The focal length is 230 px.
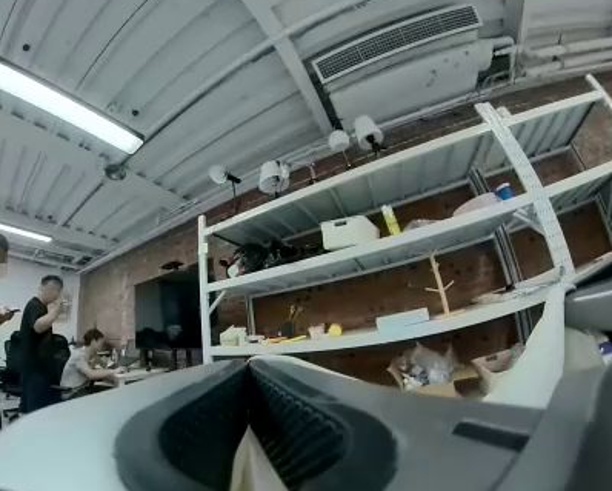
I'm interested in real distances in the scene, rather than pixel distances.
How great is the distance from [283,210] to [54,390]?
261.9 centimetres

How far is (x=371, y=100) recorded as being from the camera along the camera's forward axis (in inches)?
64.16

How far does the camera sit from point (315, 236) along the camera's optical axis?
191.7 centimetres

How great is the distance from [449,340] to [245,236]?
1.651 m

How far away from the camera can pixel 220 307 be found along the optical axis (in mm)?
2113

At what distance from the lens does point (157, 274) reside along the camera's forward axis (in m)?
2.520

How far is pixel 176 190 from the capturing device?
8.238 ft

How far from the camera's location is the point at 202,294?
1.420 meters

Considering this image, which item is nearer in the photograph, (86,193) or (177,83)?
(177,83)

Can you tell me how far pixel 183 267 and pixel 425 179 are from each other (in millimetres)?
2045

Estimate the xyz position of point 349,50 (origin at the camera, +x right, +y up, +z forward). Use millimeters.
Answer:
(351, 1259, 1294)

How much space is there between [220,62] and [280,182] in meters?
0.988

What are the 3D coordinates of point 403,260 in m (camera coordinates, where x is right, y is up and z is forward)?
(0.690, -0.105, 1.652)

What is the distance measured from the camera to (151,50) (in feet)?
3.408

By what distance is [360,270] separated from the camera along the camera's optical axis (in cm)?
166.4

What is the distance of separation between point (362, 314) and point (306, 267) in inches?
28.23

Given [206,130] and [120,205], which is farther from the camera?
[120,205]

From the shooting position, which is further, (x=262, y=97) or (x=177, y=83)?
(x=262, y=97)

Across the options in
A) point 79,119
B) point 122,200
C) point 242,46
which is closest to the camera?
point 79,119

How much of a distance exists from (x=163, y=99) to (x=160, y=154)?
0.675 m

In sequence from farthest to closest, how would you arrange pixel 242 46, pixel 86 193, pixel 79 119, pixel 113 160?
pixel 86 193 > pixel 113 160 > pixel 242 46 > pixel 79 119

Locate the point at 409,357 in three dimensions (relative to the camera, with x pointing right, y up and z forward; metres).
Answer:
(0.548, -0.560, 1.125)

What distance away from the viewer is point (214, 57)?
1.274 m
